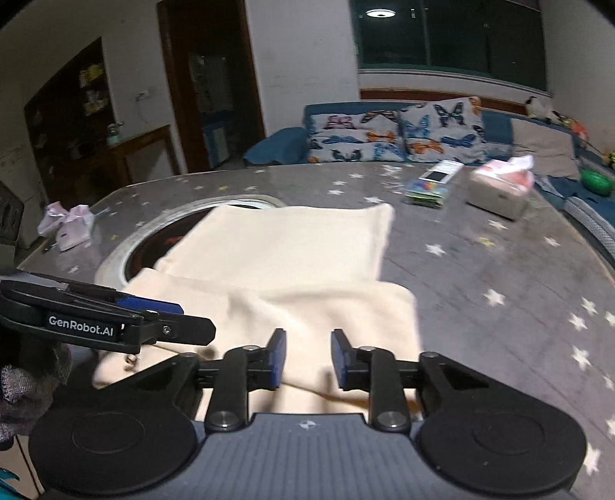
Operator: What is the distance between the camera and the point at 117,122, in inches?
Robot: 85.5 in
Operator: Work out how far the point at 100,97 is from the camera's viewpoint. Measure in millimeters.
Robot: 2131 mm
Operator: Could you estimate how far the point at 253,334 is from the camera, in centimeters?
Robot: 21.1 cm
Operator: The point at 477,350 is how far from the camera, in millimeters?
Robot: 184 mm
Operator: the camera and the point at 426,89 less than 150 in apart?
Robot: yes
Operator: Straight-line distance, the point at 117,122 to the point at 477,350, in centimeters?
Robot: 325.3 cm
